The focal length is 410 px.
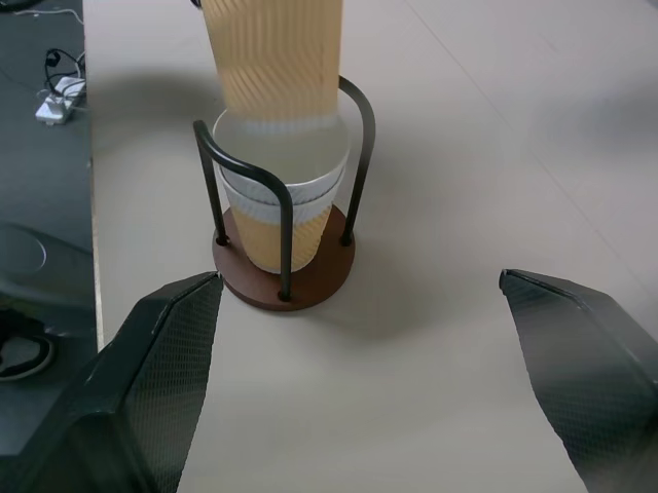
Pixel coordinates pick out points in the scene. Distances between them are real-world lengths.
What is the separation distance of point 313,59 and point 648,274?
332 millimetres

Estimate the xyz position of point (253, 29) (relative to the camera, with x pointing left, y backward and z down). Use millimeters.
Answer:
(26, -149, -81)

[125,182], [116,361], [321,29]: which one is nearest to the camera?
[116,361]

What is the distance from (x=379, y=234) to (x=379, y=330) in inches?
3.12

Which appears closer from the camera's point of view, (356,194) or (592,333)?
(592,333)

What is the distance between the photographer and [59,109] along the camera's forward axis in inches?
54.09

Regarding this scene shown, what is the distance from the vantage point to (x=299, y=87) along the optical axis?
0.17 meters

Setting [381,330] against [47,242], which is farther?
[47,242]

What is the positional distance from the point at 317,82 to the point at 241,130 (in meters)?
0.04

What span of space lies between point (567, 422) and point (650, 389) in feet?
0.07

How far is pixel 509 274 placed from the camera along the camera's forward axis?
101 millimetres

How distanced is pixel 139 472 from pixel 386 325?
0.23 m

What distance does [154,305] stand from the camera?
75 millimetres

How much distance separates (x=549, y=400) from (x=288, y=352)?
200mm

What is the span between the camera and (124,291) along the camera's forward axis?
278mm

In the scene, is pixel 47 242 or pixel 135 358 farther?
pixel 47 242

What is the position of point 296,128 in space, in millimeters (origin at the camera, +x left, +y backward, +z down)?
(13, -190, -55)

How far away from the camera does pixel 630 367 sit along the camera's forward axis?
0.06 m

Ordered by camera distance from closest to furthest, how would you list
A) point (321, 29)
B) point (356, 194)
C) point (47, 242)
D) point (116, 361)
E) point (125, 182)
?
1. point (116, 361)
2. point (321, 29)
3. point (356, 194)
4. point (125, 182)
5. point (47, 242)

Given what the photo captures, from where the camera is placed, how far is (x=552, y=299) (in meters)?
0.08

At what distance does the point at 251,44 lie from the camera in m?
0.15

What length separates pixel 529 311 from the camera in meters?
0.09

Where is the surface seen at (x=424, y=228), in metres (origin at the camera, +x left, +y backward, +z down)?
(-0.081, -0.328, -0.015)
